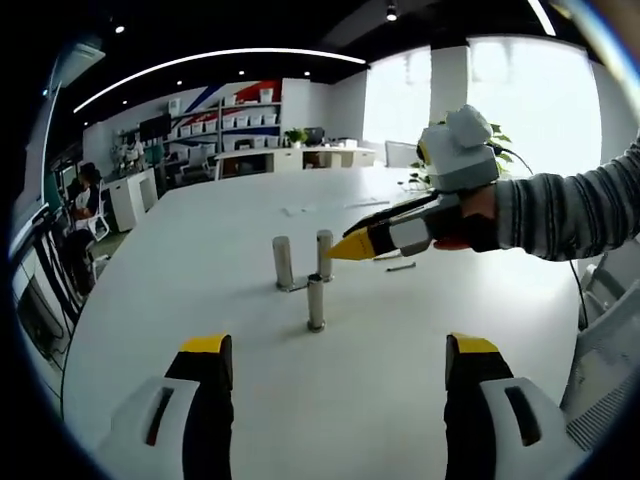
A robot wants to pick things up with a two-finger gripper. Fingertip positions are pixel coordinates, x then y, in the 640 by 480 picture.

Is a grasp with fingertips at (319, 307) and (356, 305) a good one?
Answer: No

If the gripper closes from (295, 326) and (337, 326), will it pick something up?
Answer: No

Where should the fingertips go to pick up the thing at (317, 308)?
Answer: [[296, 303], [334, 303]]

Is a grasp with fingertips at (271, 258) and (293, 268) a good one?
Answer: Yes

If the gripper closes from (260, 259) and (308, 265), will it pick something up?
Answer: Yes

